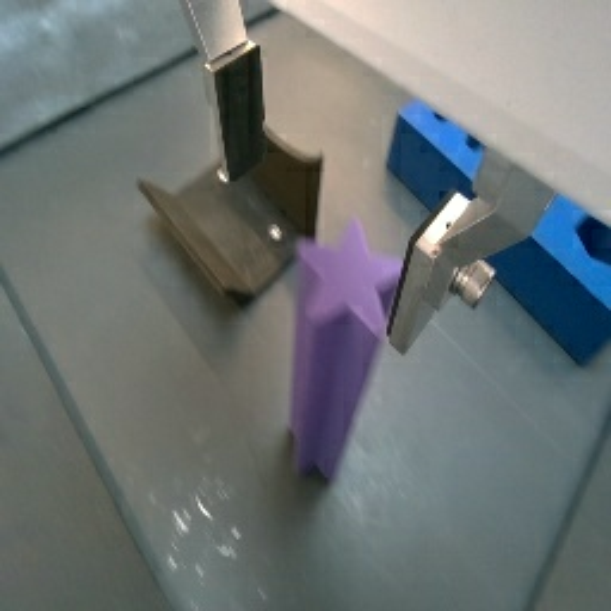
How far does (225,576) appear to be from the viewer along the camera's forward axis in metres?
0.230

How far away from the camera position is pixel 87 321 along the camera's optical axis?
0.989ft

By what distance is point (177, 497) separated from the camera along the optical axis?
0.248 meters

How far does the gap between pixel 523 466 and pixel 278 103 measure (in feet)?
1.202

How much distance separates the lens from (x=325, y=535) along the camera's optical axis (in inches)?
9.56

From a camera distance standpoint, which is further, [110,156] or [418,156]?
[110,156]

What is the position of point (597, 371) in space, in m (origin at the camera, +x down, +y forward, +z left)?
(0.041, 0.304, -0.247)

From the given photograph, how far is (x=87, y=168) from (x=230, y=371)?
9.17 inches

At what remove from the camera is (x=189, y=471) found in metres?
0.256

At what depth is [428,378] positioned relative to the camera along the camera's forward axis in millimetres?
295

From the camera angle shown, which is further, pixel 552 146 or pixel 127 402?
pixel 127 402

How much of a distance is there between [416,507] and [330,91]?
361mm

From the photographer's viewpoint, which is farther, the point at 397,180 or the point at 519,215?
the point at 397,180

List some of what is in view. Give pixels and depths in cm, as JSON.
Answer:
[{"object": "olive-brown notched block", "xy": [235, 220], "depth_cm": 34.6}, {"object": "board", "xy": [552, 287], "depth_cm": 30.0}]

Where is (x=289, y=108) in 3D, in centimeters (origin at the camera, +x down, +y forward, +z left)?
(-17.3, 43.4, 1.0)

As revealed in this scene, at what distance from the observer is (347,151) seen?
1.332ft

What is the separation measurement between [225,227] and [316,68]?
0.769 ft

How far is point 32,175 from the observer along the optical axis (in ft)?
1.206
